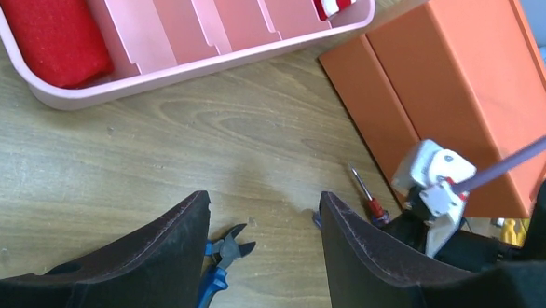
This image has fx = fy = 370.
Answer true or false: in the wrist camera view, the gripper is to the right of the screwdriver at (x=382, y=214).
False

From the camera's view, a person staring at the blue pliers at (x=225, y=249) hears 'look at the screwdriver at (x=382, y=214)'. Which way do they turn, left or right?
Right

